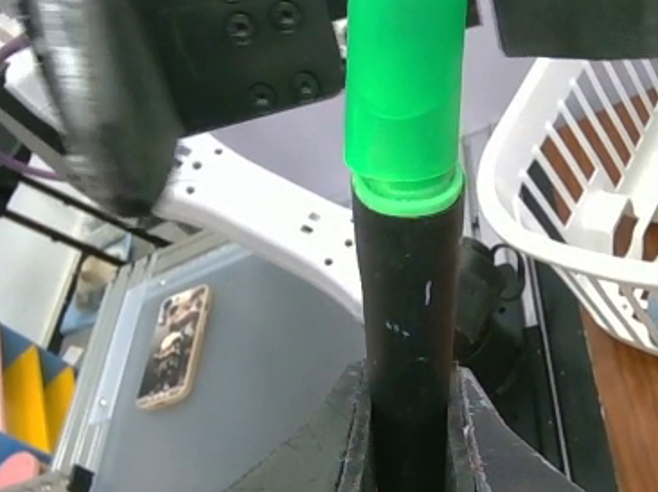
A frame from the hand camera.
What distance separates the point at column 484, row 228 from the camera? It's roughly 651 mm from the lens.
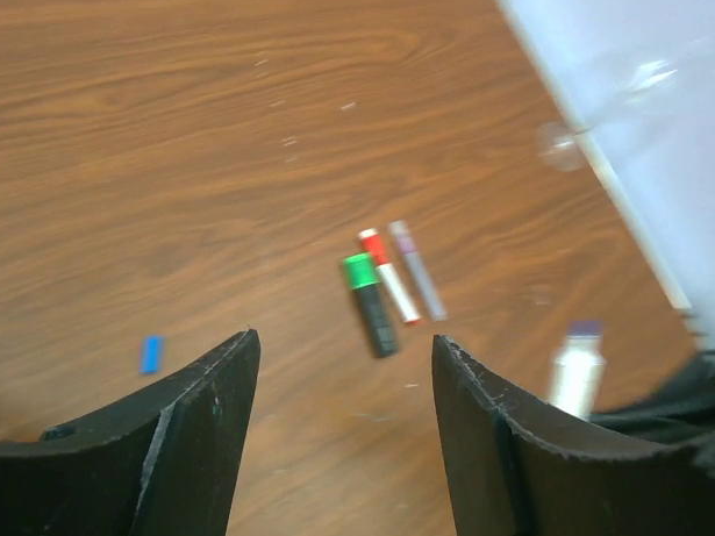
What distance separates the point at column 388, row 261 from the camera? It's roughly 496 mm from the lens.
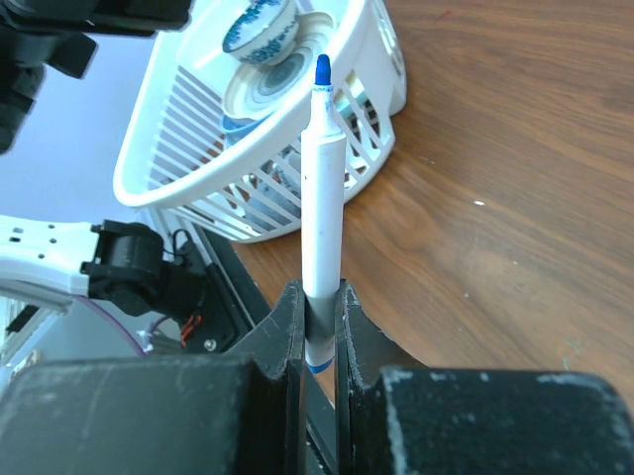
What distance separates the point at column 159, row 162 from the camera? It's roughly 485 mm from the lens.
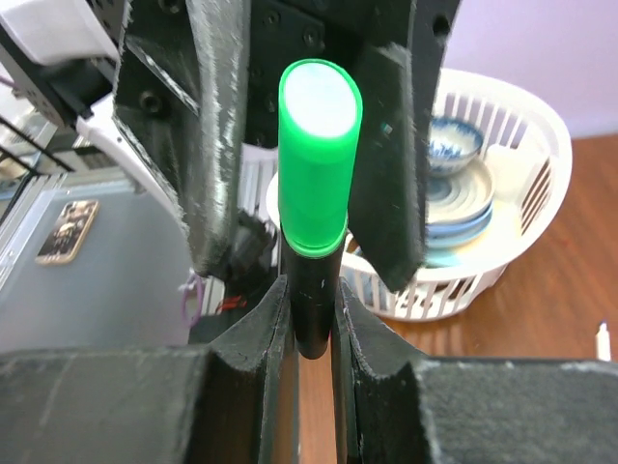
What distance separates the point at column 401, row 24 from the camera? It's roughly 112 mm from the lens.
